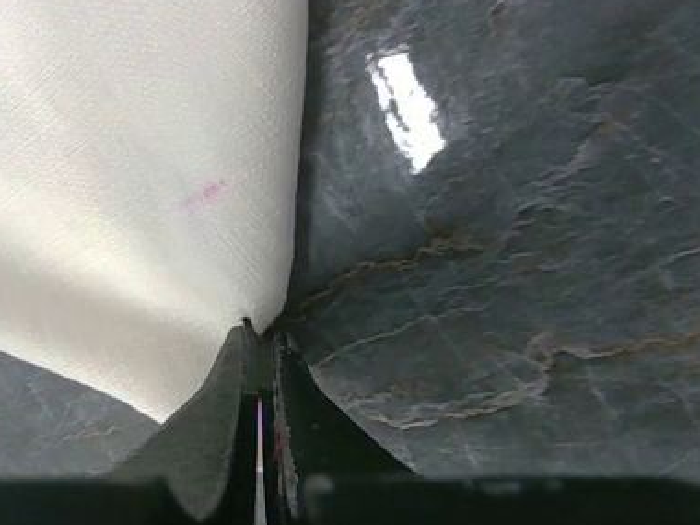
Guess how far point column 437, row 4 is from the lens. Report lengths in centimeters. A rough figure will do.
~11 cm
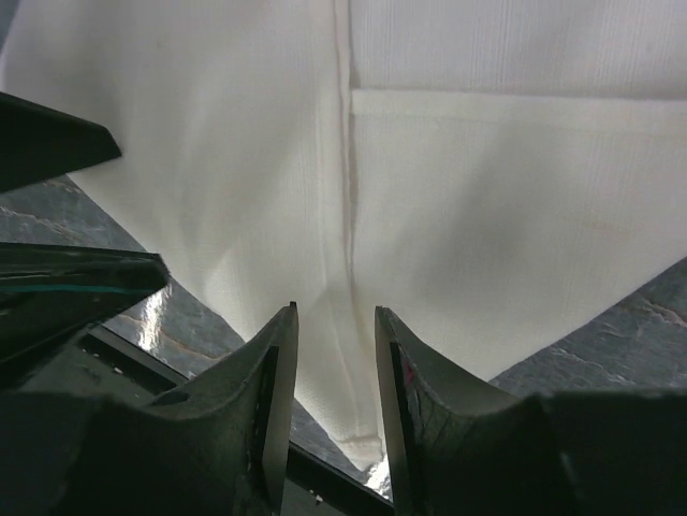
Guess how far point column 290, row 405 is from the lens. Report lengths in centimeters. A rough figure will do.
~12 cm
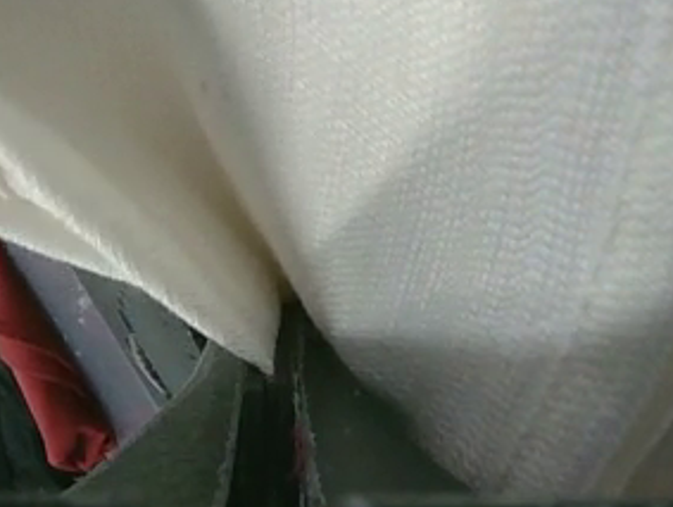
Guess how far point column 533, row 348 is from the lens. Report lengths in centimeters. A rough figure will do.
~9 cm
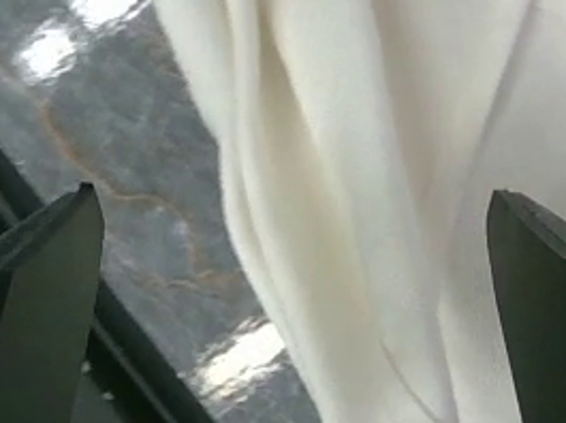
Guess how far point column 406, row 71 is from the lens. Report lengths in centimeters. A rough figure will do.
~23 cm
